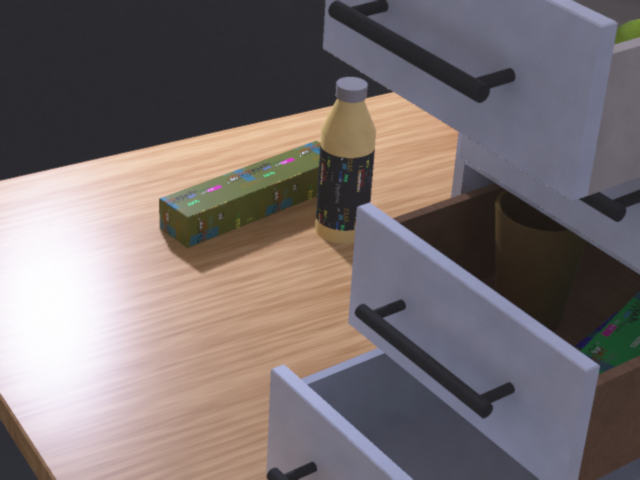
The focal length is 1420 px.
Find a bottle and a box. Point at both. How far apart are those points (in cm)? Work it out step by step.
Bottle: at (345, 162), depth ~ 137.5 cm
Box: at (241, 196), depth ~ 142.1 cm
Offset in the image plane ~ 10.8 cm
Depth offset = 142.1 - 137.5 = 4.6 cm
Straight-line distance = sqrt(offset in the image plane**2 + depth offset**2) = sqrt(10.8**2 + 4.6**2) = 11.7 cm
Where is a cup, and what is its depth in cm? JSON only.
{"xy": [534, 260], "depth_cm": 103.3}
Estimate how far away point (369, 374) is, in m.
1.11
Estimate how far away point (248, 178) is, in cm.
145.3
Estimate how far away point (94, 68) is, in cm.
364.4
